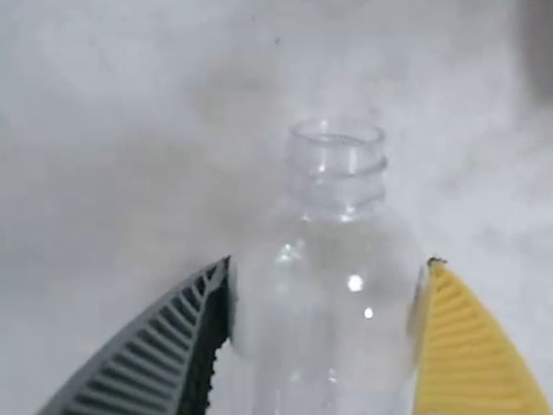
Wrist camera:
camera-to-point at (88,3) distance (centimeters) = 12.1
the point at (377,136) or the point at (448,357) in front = point at (448,357)
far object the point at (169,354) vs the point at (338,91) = point at (338,91)
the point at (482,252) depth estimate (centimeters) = 13.5
